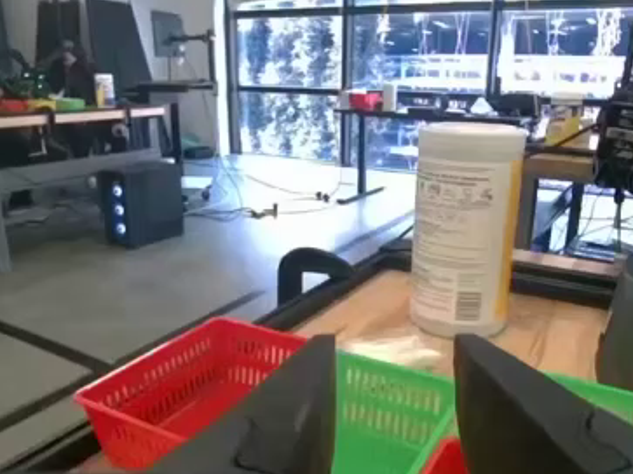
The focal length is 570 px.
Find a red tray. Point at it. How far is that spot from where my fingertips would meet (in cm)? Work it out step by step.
Where the fingertips would meet: at (404, 355), depth ≈ 11.0 cm
Red tray: at (164, 396), depth ≈ 44.4 cm
Ahead = object depth − fingertip depth = 44.4 − 11.0 = 33.4 cm
Right of the fingertips ≈ -15.8 cm
Down from the fingertips ≈ 9.2 cm
Straight-line distance = √(ahead² + right² + down²) = √(33.4² + (-15.8)² + 9.2²) = 38.1 cm
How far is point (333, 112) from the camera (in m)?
5.20
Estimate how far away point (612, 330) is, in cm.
47.6
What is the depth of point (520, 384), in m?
0.08
